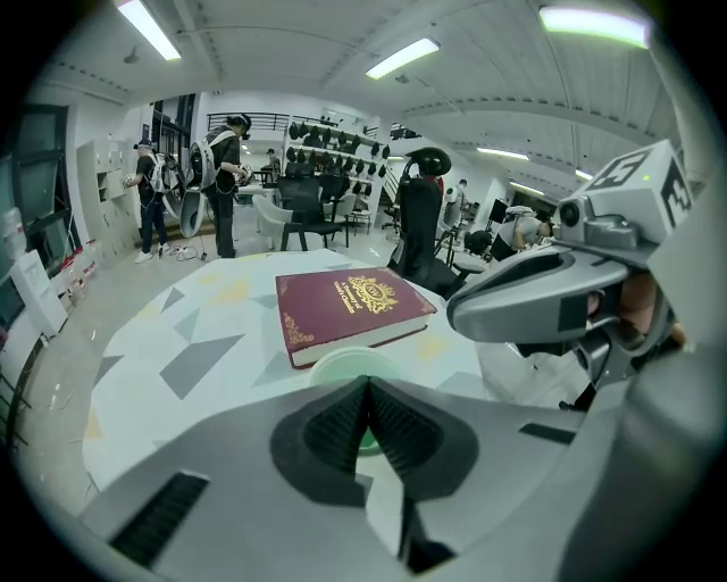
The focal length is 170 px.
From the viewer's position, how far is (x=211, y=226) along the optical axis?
222.6cm

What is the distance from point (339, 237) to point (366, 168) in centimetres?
157.2

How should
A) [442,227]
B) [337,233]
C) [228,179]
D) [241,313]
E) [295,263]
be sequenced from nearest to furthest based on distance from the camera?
[241,313]
[295,263]
[228,179]
[442,227]
[337,233]

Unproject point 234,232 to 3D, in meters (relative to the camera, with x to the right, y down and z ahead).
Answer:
(-1.900, -0.890, 2.101)

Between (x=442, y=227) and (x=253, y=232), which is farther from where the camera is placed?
(x=253, y=232)

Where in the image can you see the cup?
(341, 360)

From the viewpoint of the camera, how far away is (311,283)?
0.841ft

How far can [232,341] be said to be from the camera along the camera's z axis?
19.4 cm

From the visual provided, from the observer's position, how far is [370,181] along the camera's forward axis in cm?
314.1

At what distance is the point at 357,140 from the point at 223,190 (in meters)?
2.46

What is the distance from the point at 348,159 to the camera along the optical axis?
8.764ft

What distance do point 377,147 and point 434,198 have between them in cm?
307.8

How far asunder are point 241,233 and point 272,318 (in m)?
3.01

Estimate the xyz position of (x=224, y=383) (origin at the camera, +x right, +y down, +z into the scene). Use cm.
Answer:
(-15.6, 10.2, 14.7)

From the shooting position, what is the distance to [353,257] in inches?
89.99

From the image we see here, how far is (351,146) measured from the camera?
2.55 meters

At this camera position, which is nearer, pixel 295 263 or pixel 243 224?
pixel 295 263

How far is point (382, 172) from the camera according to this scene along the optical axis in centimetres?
309.7
